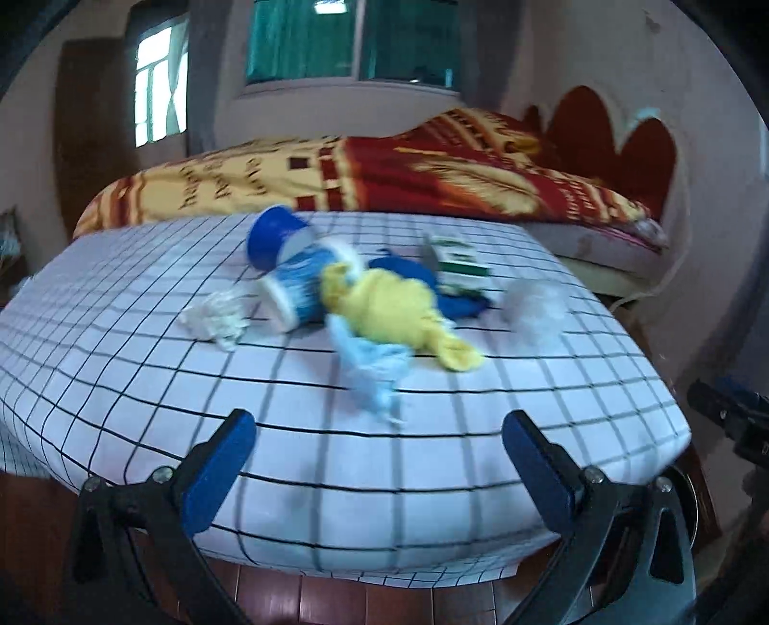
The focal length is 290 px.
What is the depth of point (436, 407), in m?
0.197
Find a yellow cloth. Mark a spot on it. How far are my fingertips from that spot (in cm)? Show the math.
Where the fingertips would meet: at (374, 404), depth ≈ 13.1 cm
Yellow cloth: at (385, 306), depth ≈ 21.1 cm
Ahead = object depth - fingertip depth = 21.1 - 13.1 = 8.0 cm
Right of the fingertips ≈ 0.8 cm
Down from the fingertips ≈ -5.0 cm
Total distance = √(ahead² + right² + down²) = √(8.0² + 0.8² + (-5.0)²) = 9.5 cm
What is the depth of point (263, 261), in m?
0.295
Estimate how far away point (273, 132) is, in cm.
156.9
